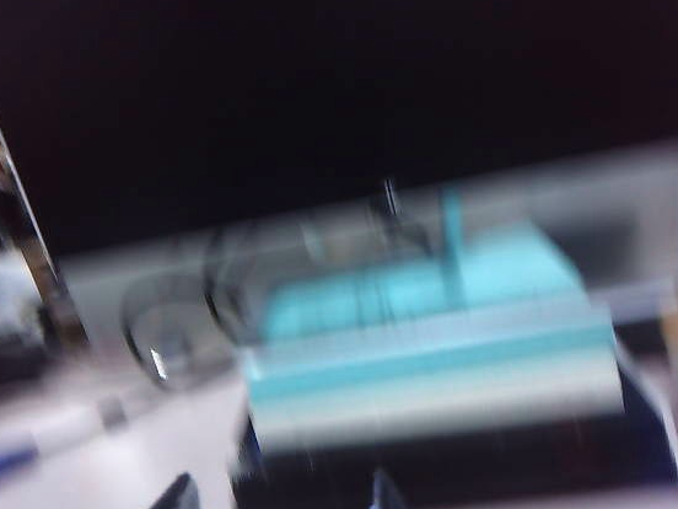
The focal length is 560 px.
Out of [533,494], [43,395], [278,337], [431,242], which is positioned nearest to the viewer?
[533,494]

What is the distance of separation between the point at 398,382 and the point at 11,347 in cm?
54.6

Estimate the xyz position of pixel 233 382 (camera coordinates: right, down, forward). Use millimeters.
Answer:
(-112, 137, 594)

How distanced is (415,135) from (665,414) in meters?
0.25

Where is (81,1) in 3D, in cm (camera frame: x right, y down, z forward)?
(-16.7, -16.4, 36.7)

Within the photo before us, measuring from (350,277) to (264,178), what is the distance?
154mm

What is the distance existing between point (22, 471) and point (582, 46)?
0.59m

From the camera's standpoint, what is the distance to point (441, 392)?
0.38 meters

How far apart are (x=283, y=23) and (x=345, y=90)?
0.197 feet

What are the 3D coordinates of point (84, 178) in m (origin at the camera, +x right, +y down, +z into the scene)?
(-0.183, -0.054, 0.406)

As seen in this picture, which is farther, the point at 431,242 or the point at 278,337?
the point at 431,242

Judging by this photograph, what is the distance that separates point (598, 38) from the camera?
1.310 feet

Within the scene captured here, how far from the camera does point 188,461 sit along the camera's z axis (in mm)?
484

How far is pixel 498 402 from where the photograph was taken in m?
0.38

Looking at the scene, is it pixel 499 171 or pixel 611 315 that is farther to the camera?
pixel 499 171

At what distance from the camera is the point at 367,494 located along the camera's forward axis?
373 millimetres

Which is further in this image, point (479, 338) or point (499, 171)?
point (499, 171)

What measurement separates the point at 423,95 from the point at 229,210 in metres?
0.16

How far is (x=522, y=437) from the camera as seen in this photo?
1.191 feet

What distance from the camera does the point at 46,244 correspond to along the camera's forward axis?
0.42m

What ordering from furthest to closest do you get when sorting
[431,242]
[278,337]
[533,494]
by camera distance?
1. [431,242]
2. [278,337]
3. [533,494]

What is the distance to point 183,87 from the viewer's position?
0.39m

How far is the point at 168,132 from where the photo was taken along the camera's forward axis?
39.5 cm
